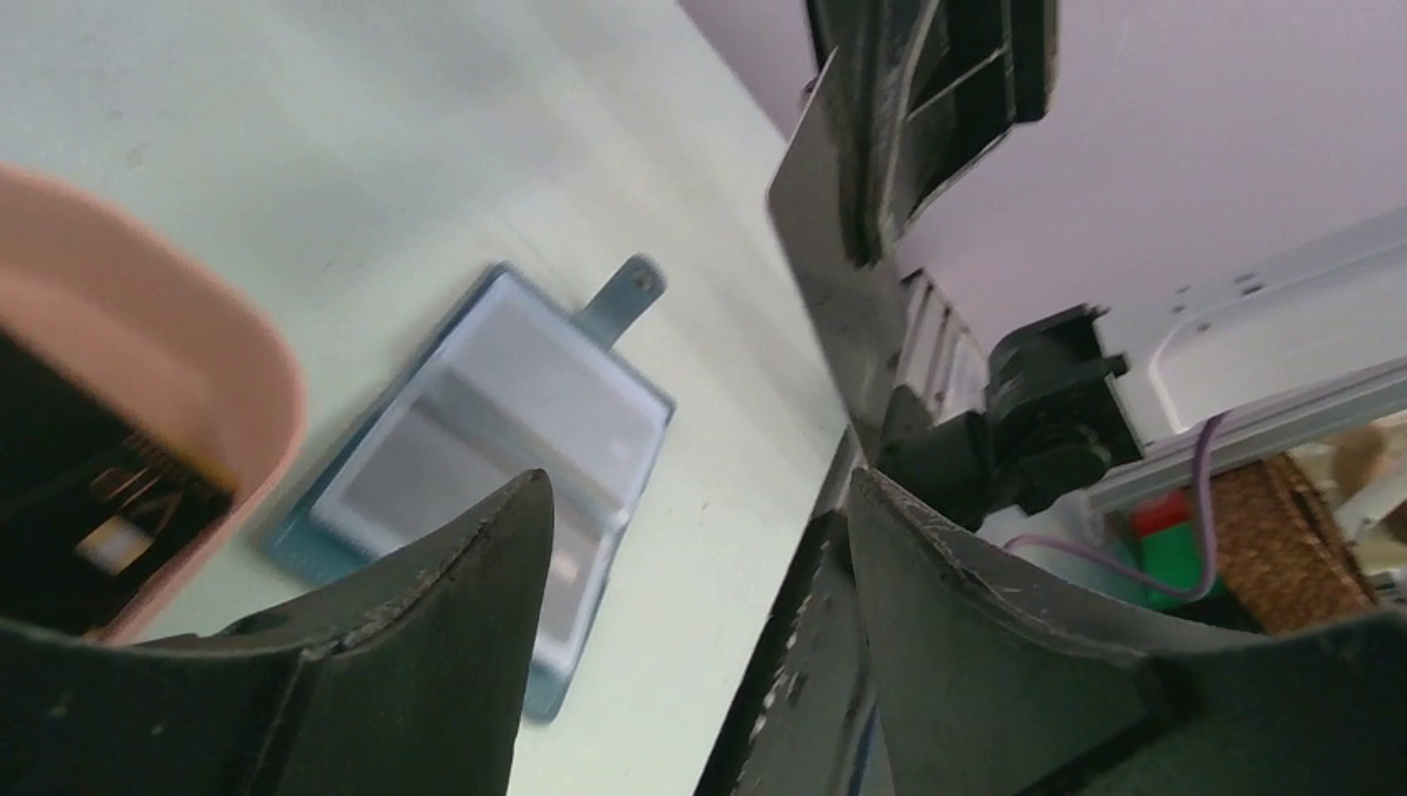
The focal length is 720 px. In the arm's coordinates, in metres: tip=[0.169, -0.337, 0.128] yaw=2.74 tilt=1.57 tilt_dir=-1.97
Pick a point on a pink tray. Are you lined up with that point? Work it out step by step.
Pink tray: pixel (115, 305)
Where the gripper would land, going straight down: (435, 645)
Gap right in the picture ≈ -0.113 m
Gap up in the picture ≈ 0.057 m
Picture right, in the arm's axes = (cos(yaw), sin(yaw)) = (cos(2.74), sin(2.74)) = (-0.920, 0.391)
Picture up, in the arm's axes = (-sin(yaw), cos(yaw)) = (-0.391, -0.920)
Move = gap right × picture right + gap up × picture up = -0.113 × (-0.920, 0.391) + 0.057 × (-0.391, -0.920) = (0.082, -0.097) m
Goal = tip + move = (0.169, -0.337) + (0.082, -0.097) = (0.251, -0.434) m
Distance to move = √(0.082² + (-0.097)²) = 0.127 m
Lined up (within 0.02 m)? 0.127 ≥ 0.02, so no
